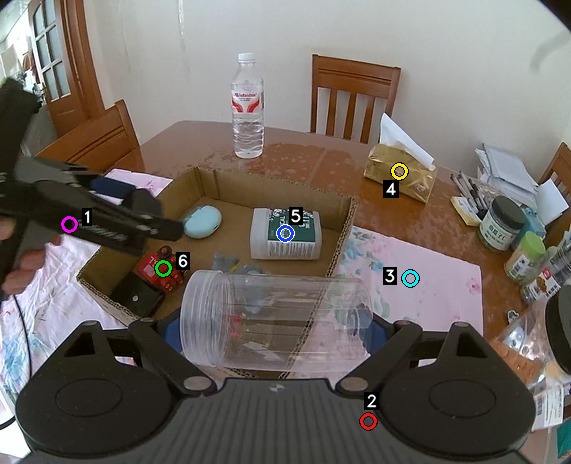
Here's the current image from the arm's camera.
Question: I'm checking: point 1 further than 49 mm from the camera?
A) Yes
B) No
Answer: A

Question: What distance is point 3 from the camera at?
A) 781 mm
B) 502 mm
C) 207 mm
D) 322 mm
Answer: D

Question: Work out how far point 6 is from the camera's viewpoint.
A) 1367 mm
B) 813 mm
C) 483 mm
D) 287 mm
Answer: D

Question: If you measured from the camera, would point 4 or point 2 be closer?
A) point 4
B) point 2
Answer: B

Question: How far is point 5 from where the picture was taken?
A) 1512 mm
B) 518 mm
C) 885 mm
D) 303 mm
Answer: D

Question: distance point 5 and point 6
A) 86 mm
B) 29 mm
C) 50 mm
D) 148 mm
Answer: D

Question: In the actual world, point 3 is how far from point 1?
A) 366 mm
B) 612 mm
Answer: A

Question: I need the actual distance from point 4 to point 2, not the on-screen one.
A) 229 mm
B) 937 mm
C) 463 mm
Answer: C

